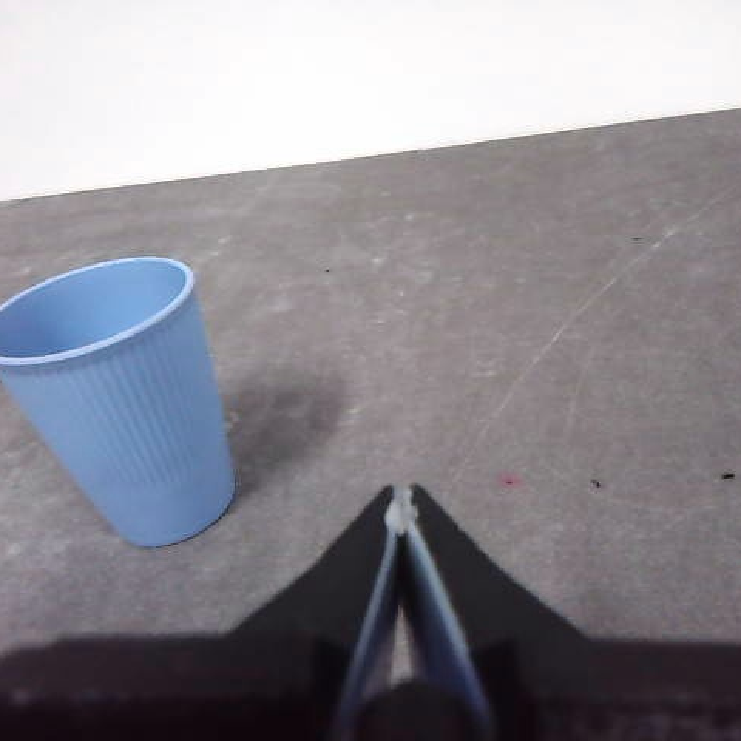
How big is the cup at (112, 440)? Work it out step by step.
Real size ≈ 12.1 cm
Endpoints: (76, 271), (134, 544)
Size in the image = √((134 − 76)² + (544 − 271)²) = 279 px
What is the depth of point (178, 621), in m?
0.267
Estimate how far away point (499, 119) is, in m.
0.708
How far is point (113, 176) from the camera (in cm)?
78.2
